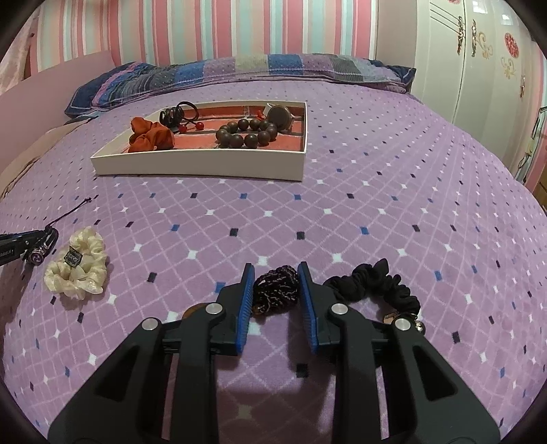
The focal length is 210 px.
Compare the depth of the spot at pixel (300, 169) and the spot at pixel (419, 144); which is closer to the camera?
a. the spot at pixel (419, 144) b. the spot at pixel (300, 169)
b. the spot at pixel (300, 169)
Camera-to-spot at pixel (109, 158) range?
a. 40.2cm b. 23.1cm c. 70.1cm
b. 23.1cm
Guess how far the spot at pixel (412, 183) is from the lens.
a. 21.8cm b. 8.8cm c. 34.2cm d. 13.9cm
a. 21.8cm
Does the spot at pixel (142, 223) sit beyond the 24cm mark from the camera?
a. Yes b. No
b. No
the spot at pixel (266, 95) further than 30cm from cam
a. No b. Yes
b. Yes
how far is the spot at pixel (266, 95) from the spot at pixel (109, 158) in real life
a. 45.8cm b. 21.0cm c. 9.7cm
a. 45.8cm
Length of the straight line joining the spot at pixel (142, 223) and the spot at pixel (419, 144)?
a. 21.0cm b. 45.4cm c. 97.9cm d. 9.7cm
b. 45.4cm
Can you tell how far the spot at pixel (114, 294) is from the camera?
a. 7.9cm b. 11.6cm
b. 11.6cm
